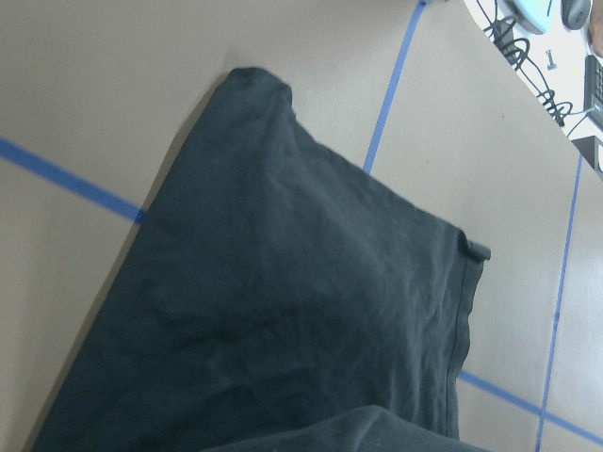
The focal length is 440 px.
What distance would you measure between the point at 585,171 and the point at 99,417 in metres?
0.740

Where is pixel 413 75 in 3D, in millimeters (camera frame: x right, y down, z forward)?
(115, -158, 454)

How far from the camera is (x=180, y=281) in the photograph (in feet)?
0.945

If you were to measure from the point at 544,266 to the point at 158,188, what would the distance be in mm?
523

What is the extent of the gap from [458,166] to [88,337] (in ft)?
1.324

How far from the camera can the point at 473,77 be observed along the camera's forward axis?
520 mm

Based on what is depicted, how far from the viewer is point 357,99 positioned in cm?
40.5

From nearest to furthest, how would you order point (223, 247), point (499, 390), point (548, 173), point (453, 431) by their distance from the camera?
point (223, 247) < point (453, 431) < point (499, 390) < point (548, 173)

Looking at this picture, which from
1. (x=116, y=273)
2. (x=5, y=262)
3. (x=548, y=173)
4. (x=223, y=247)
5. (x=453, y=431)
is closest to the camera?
(x=5, y=262)

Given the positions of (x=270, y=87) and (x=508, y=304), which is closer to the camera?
(x=270, y=87)

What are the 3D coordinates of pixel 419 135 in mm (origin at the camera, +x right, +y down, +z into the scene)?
(122, -97, 454)

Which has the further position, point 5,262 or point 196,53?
point 196,53

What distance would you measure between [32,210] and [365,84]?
296 millimetres

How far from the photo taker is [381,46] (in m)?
0.429

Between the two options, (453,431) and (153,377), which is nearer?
(153,377)

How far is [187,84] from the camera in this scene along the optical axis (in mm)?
307

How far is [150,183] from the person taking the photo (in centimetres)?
28.7

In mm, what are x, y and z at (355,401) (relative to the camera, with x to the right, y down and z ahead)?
(45, 146, 370)

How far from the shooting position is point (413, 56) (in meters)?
0.456

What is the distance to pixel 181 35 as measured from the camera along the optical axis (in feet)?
1.010

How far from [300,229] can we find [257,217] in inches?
1.49

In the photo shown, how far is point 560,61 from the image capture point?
90.2cm

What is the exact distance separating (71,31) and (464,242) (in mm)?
403
